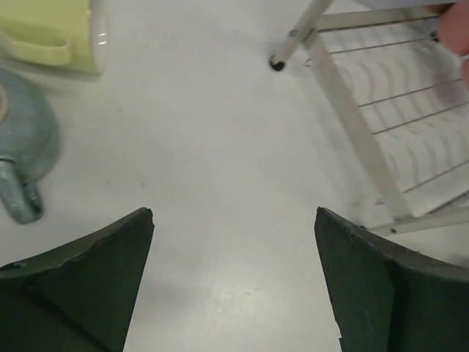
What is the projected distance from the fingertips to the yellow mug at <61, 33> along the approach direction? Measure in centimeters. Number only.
17.7
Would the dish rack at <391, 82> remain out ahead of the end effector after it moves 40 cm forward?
no
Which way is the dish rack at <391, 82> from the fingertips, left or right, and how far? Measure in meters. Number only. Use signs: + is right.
0.240
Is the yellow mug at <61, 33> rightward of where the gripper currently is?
no
